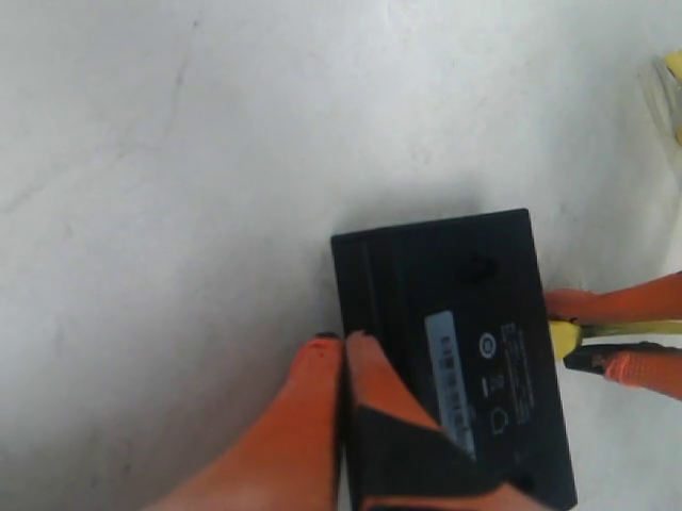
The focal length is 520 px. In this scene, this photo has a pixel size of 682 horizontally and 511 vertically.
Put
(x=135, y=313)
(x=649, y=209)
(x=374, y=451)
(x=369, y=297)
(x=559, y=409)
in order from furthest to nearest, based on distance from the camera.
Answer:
1. (x=649, y=209)
2. (x=559, y=409)
3. (x=369, y=297)
4. (x=135, y=313)
5. (x=374, y=451)

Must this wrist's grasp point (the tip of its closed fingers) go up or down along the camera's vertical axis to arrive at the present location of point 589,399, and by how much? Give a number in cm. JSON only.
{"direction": "down", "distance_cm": 2.9}

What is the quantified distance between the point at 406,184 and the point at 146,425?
0.287 ft

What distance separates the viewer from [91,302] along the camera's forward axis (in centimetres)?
9.4

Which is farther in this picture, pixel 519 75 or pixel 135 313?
pixel 519 75

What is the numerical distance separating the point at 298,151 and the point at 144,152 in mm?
36

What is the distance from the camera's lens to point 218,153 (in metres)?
0.11

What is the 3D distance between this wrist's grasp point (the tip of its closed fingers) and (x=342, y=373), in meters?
0.02

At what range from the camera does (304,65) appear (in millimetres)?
128

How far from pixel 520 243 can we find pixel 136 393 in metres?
0.10

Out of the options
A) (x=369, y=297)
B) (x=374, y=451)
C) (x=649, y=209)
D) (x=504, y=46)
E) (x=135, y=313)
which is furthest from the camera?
(x=649, y=209)

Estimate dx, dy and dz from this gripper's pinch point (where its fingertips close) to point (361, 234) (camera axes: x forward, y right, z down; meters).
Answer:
(0.001, 0.003, -0.031)

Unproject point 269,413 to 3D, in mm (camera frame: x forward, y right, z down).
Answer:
(83, -11, 28)

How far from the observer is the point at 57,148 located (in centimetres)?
9.3

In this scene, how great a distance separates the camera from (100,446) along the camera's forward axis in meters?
0.09

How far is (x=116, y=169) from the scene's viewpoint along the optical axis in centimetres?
9.9

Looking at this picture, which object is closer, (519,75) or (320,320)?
(320,320)

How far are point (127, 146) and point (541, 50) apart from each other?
0.522ft

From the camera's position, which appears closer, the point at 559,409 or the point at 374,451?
the point at 374,451

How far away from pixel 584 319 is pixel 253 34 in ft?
0.45

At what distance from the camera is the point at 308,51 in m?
0.13

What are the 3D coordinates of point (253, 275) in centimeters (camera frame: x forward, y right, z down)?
(11.4, -1.9, 0.9)

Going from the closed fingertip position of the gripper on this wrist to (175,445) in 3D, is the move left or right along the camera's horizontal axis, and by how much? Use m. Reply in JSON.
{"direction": "left", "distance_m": 0.033}

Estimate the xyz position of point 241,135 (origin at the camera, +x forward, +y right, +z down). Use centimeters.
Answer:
(11.5, -2.2, -2.1)

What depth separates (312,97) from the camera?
0.13 m

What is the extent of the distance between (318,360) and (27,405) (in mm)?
49

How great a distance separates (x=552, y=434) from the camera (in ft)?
0.45
